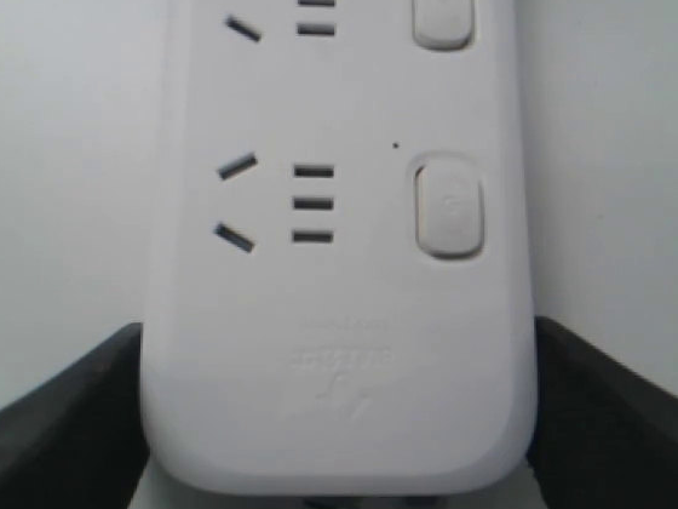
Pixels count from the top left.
The range from the camera to the surface at (24, 316) is 13.1 centimeters.
The camera is separated from the surface at (178, 459) by 10.1 centimeters.
Measured in 3D, the distance from the surface at (19, 372) to the surface at (178, 459) is 5.1 centimeters.
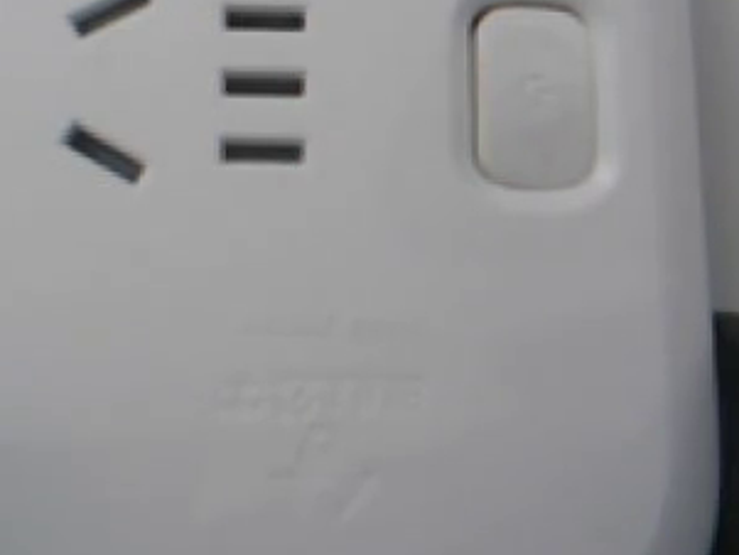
The range from the camera to the surface at (538, 553) is 10.6 centimeters.
The camera is separated from the surface at (615, 202) by 11.1 centimeters.
Measured in 3D, the distance from the surface at (543, 401) to the surface at (371, 278) is 1.8 centimeters.
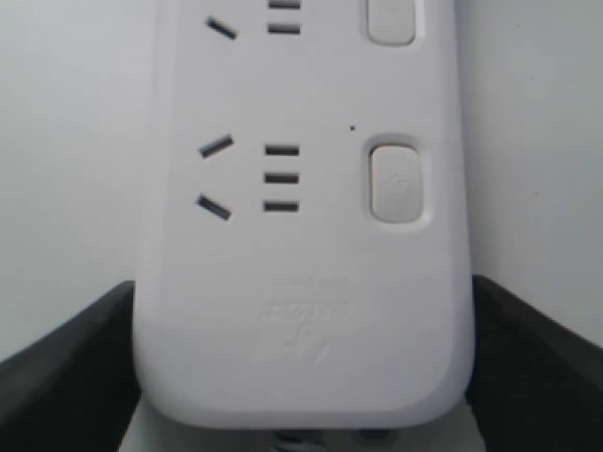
The range from the camera to the surface at (449, 342) is 10.6 centimeters.
The camera is separated from the surface at (560, 202) by 14.3 centimeters.
Measured in 3D, the distance from the surface at (511, 353) to the surface at (110, 171) is 10.5 centimeters.
